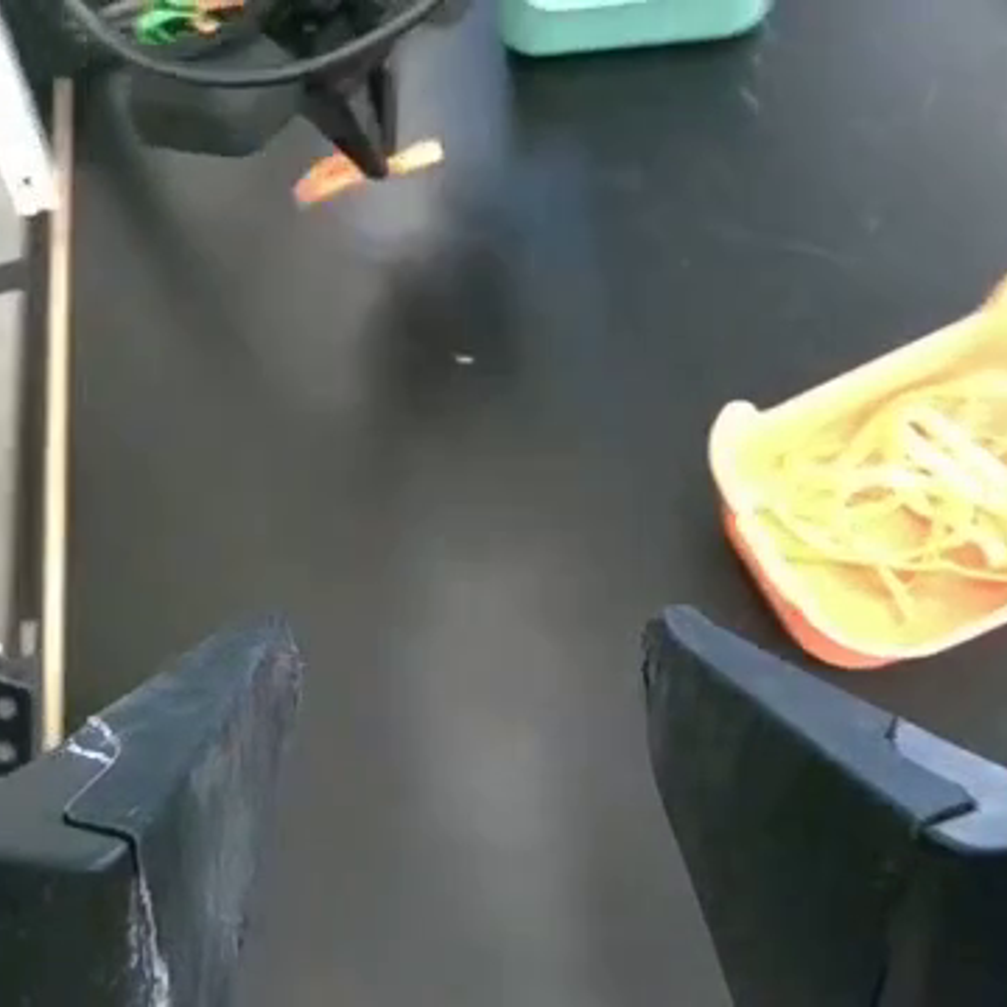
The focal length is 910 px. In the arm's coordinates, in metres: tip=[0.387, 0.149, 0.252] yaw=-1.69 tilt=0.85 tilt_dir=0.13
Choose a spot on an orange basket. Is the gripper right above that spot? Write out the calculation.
Orange basket: pixel (966, 462)
Spot straight below the gripper: (606, 848)
Error right in the image ≈ 0.144 m
Error up in the image ≈ 0.128 m
Image right, in the arm's axes = (cos(yaw), sin(yaw)) = (cos(-1.69), sin(-1.69)) = (-0.119, -0.993)
Image up, in the arm's axes = (-sin(yaw), cos(yaw)) = (0.993, -0.119)
Move = error right × image right + error up × image up = 0.144 × (-0.119, -0.993) + 0.128 × (0.993, -0.119) = (0.110, -0.158) m
New position = tip + move = (0.387, 0.149) + (0.110, -0.158) = (0.497, -0.009) m
Distance to move = √(0.110² + (-0.158)²) = 0.193 m
Lined up (within 0.02 m)? 0.193 ≥ 0.02, so no
